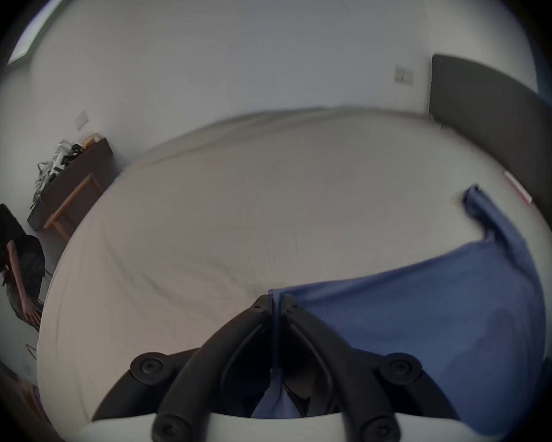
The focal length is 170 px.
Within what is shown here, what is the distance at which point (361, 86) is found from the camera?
732 millimetres

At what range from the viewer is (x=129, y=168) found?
708 millimetres

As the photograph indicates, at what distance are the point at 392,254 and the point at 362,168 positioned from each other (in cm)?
23.3

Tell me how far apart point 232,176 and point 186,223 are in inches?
6.41

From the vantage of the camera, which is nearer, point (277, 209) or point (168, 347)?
point (168, 347)

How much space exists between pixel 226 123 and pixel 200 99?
218mm

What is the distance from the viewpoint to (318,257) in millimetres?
227

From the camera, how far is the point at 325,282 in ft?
0.662

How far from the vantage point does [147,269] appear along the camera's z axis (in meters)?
0.245

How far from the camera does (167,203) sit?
0.375 meters

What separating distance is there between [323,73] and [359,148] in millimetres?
640

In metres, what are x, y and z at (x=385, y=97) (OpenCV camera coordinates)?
(0.685, -0.775, 0.762)

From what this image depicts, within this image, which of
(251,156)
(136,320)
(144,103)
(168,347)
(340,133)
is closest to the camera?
(168,347)

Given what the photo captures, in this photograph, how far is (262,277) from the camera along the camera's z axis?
0.219 m

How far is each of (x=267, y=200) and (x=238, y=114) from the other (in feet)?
2.532

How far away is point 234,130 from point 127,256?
646 millimetres

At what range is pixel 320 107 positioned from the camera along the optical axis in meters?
0.835

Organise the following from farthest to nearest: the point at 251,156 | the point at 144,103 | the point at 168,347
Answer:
the point at 144,103 > the point at 251,156 > the point at 168,347

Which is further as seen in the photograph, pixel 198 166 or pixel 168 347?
pixel 198 166

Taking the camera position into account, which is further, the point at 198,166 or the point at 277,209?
the point at 198,166

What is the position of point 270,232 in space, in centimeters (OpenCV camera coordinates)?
(-0.9, 1.7, 27.0)

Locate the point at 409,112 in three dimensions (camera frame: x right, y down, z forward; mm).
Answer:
(920, -749, 812)

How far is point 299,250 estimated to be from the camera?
0.785ft
